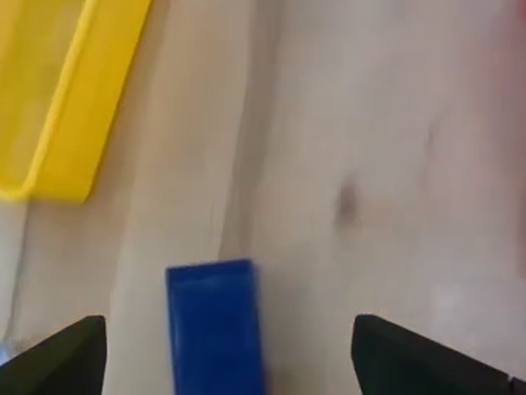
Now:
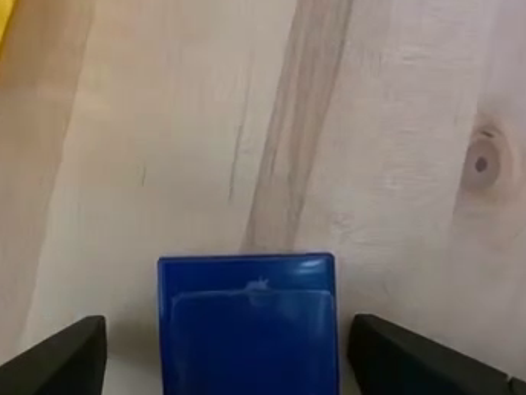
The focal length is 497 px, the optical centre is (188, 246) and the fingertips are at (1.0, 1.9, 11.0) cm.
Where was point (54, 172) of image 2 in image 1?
[121, 236]
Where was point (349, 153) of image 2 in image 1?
[272, 209]
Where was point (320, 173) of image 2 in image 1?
[257, 221]
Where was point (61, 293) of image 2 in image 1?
[127, 300]
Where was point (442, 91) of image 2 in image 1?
[321, 171]
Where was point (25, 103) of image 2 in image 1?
[106, 205]
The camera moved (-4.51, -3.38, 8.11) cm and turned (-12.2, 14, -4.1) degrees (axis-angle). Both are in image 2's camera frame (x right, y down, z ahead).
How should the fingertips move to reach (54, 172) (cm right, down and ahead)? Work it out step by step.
In image 1: (121, 236)
Lens distortion: small
Corrected for the turn = (121, 236) rotated by (12.2, -14, 4.1) degrees = (-9, 113)
Shift in x = -9 − 54 = -63 px
Pixels from centre = -9 − 188 = -197 px
Depth = (focal length × move right − pixels from centre × move ahead) ÷ shift = (497 × (-4.51) − (-197) × 8.11) ÷ (-63) = (-2241.47 − (-1597.67)) ÷ (-63) = -643.8 ÷ (-63) = 10.2 cm
Right of the camera = (x − centre x) × depth ÷ focal length = (54 − 188) × 10.2 ÷ 497 = -2.8 cm
Down from the camera = (y − centre y) × depth ÷ focal length = (172 − 246) × 10.2 ÷ 497 = -1.5 cm
From the fingertips = (right, down, depth) − fingertips = (-2.8, -1.5, 10.2) − (1.0, 1.9, 11.0) = (-3.8, -3.4, -0.8) cm
Between the fingers? no
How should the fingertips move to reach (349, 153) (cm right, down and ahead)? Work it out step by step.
In image 1: (272, 209)
Lens distortion: small
Corrected for the turn = (272, 209) rotated by (12.2, -14, 4.1) degrees = (157, 102)
Shift in x = 157 − 349 = -192 px
Pixels from centre = 157 − 188 = -31 px
Depth = (focal length × move right − pixels from centre × move ahead) ÷ shift = (497 × (-4.51) − (-31) × 8.11) ÷ (-192) = (-2241.47 − (-251.41)) ÷ (-192) = -1990.06 ÷ (-192) = 10.4 cm
Right of the camera = (x − centre x) × depth ÷ focal length = (349 − 188) × 10.4 ÷ 497 = 3.4 cm
Down from the camera = (y − centre y) × depth ÷ focal length = (153 − 246) × 10.4 ÷ 497 = -1.9 cm
From the fingertips = (right, down, depth) − fingertips = (3.4, -1.9, 10.4) − (1.0, 1.9, 11.0) = (2.4, -3.8, -0.6) cm
Between the fingers? no
